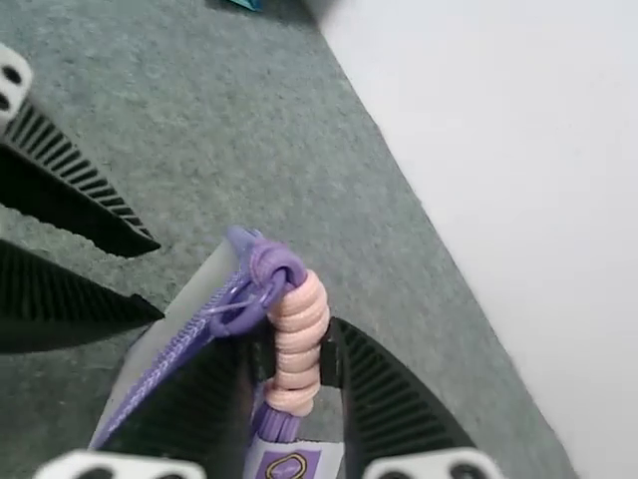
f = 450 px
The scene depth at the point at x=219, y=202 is 41 cm.
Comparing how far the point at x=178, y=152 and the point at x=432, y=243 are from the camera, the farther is the point at x=432, y=243.
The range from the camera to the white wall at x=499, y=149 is 45 cm.
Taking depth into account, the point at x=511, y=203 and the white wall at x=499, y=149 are 6 cm apart.
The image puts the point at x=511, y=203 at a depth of 46 cm.
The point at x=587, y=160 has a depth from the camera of 40 cm.
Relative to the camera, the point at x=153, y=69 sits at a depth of 43 cm.
